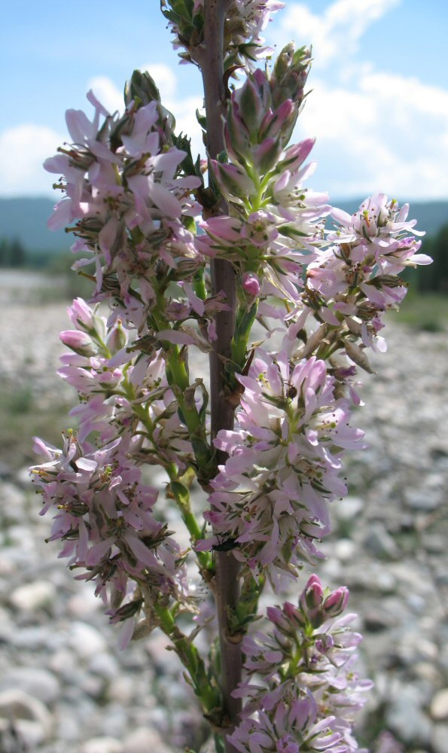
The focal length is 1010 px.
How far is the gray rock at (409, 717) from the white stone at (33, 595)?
53 cm

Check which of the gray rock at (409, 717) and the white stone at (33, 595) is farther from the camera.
the white stone

